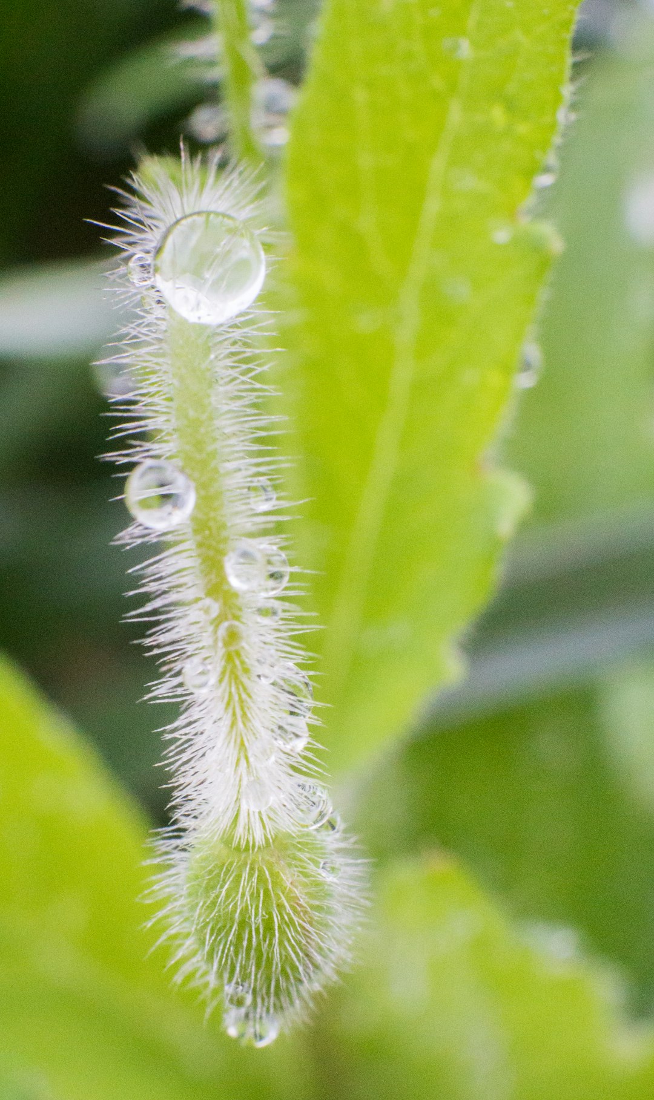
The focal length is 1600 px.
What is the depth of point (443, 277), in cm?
6.2
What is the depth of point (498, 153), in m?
0.058
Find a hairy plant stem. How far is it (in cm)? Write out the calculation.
Location: (204, 480)
Edges: (174, 311), (243, 757)
Size in pixels = sqrt((243 - 174)**2 + (757 - 311)**2) = 451 px
True size ~ 1.2 cm
Depth = focal length * true size / size in pixels = 1600 * 1.2 / 451 = 4.3 cm
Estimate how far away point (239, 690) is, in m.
0.044
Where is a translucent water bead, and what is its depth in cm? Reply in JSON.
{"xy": [209, 267], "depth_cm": 4.2}
